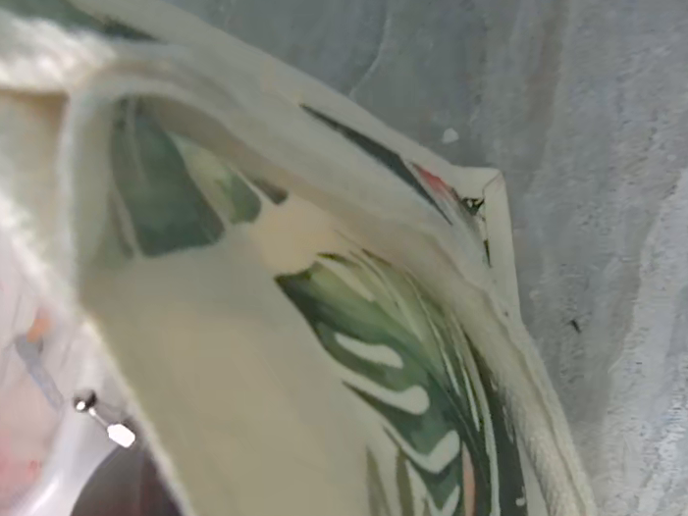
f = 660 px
the depth at the point at (623, 15), in meters? No need to be exact. Leave out the unit. Answer: 0.32
How much extra distance from the camera does the point at (589, 403) have compared with the point at (24, 50), in meters? No need to be exact. Leave out the unit. Answer: 0.23
Checking: how far is the point at (635, 413) from my camera right now, in meters? No need to be exact. Leave out the unit. Answer: 0.29
If I'm looking through this camera, how far away is the point at (621, 273), in meters? No need to be exact. Leave out the unit. Answer: 0.30
